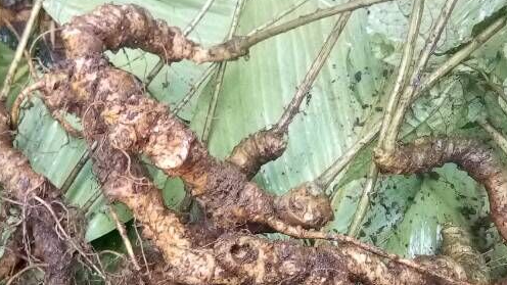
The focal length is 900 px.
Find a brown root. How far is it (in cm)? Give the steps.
Location: (180, 150)
Edge pixels: (63, 40), (321, 226)
Span in the image = √((321 - 63)² + (226 - 40)²) = 318 px
Real span ≈ 12.9 cm
Distance = focal length × real span / span in the image = 900 × 12.9 / 318 = 36.5 cm
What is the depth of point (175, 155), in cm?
36.5
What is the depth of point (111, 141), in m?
0.365
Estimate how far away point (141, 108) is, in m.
0.361
